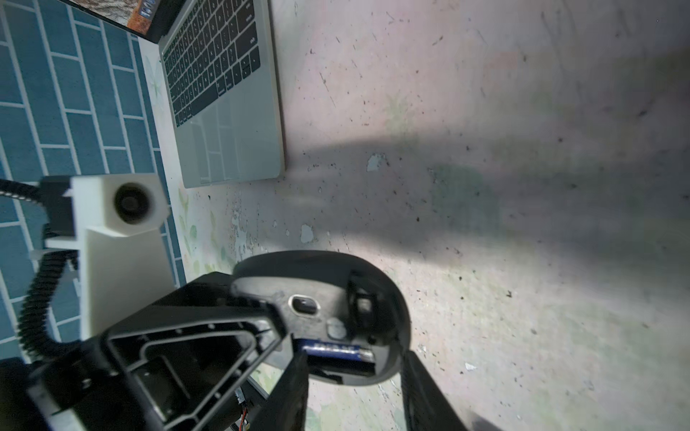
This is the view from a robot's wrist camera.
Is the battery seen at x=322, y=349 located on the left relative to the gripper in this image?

Yes

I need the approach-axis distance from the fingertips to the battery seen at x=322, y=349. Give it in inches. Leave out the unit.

0.3

